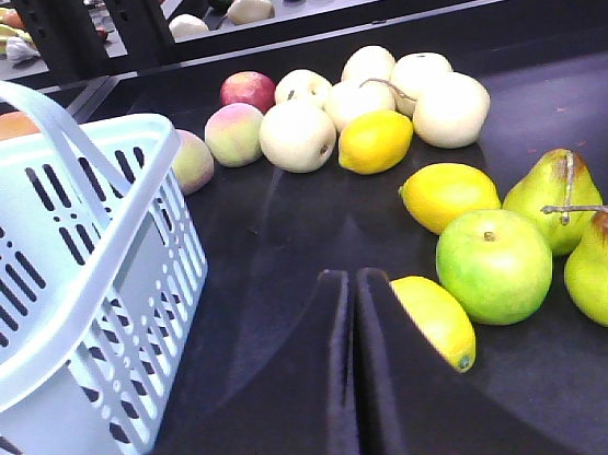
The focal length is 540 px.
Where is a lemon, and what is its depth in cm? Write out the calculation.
Location: (438, 323)
Edge pixels: (407, 277), (474, 360)
Size in the image = √((474 − 407)² + (360 − 277)²) = 107 px
Real size ≈ 7.0 cm
Depth = focal length × real size / size in the image = 540 × 7.0 / 107 = 35.3 cm
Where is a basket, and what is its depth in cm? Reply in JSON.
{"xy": [121, 225], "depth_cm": 32.6}
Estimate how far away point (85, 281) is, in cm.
28.5
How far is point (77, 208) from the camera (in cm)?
49.7
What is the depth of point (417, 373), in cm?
7.7
